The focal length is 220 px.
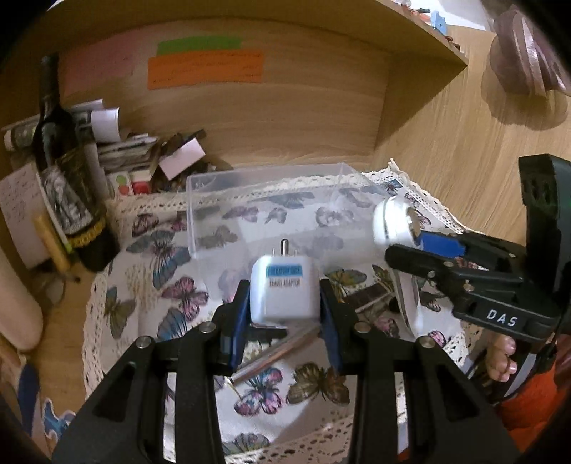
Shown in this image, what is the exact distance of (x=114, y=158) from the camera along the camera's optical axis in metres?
0.208

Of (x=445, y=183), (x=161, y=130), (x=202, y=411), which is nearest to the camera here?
(x=202, y=411)

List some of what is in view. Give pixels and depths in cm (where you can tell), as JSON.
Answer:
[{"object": "silvery pen-like rod", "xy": [274, 353], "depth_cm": 17.5}, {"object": "dark glass wine bottle", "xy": [67, 186]}]

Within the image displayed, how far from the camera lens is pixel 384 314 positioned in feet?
0.699

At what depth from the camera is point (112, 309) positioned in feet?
0.574

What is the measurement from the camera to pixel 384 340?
6.8 cm

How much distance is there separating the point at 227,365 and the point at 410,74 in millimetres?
575

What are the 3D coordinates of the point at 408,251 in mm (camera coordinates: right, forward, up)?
(85, 134, -14)

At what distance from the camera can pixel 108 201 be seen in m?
0.231

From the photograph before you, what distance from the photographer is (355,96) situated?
0.417m

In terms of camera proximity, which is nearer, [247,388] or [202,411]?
[202,411]

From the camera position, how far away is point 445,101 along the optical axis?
293 mm

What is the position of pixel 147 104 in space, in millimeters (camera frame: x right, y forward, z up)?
(-238, 276, 219)

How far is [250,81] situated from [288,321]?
0.396 meters

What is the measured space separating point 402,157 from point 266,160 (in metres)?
0.319

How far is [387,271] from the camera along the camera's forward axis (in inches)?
10.52

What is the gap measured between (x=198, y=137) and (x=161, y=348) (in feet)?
1.168

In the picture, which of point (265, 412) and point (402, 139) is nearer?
point (265, 412)
